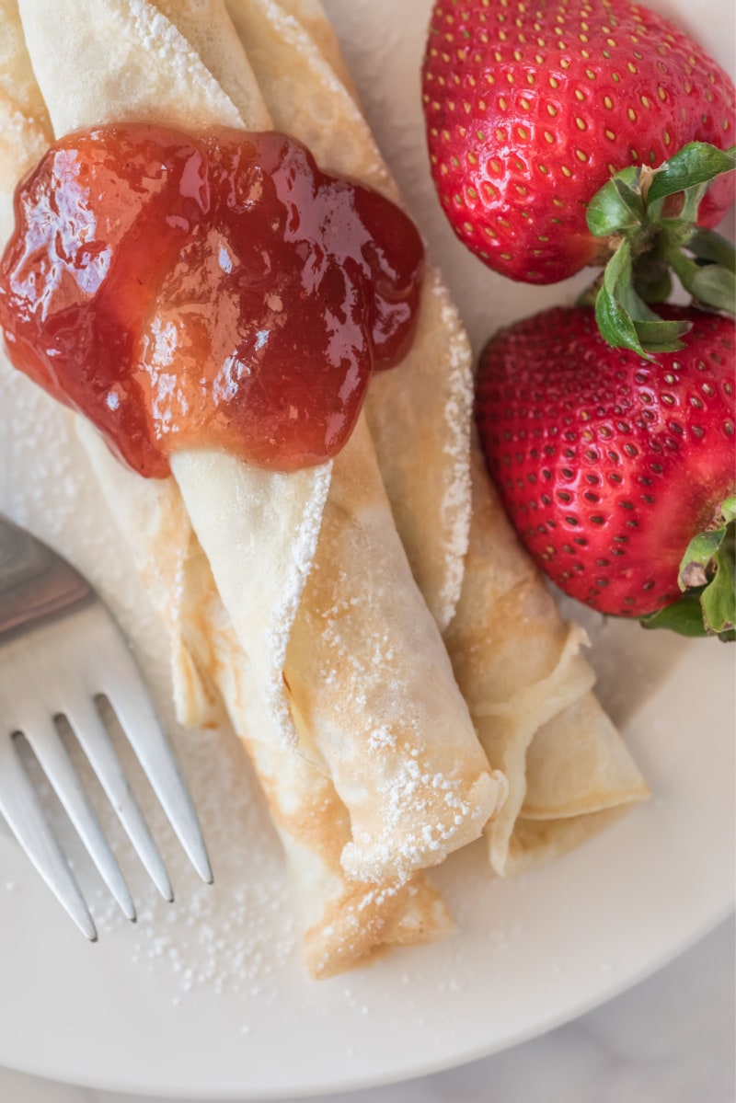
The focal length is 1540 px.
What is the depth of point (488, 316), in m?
0.288
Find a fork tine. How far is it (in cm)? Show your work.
Position in the image: (158, 758)
Endpoints: (120, 654), (209, 883)
Size in the image = sqrt((209 - 120)^2 + (883 - 654)^2) = 246 px
Real size: about 4.4 cm
Distance from the camera = focal length * real size / size in the image = 1540 * 4.4 / 246 = 27.5 cm
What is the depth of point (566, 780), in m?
0.272
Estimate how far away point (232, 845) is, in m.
0.287
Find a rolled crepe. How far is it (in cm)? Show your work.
Position in the image: (278, 770)
Endpoints: (84, 426), (380, 951)
Size in the image = sqrt((380 - 84)^2 + (951 - 426)^2) = 603 px
Real size: about 10.4 cm
Distance from the camera = focal length * real size / size in the image = 1540 * 10.4 / 603 = 26.6 cm
